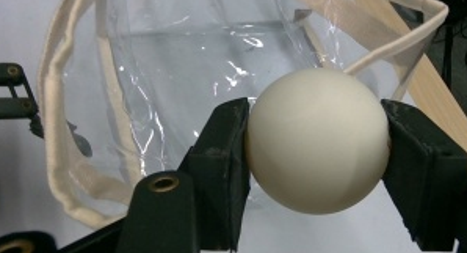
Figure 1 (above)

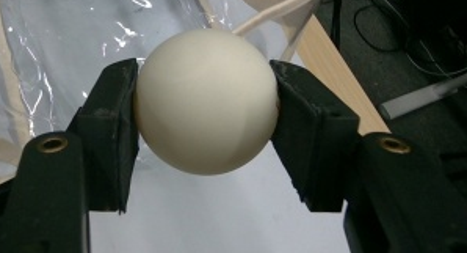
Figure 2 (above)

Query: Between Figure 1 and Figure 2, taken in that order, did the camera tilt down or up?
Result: down
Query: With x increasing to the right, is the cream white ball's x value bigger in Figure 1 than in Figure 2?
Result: yes
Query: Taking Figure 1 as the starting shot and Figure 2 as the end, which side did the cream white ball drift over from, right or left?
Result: right
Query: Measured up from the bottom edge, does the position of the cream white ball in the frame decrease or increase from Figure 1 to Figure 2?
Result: increase
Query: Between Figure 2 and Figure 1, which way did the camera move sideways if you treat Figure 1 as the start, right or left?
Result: right
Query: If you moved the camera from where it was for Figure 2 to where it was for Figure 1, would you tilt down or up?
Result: up
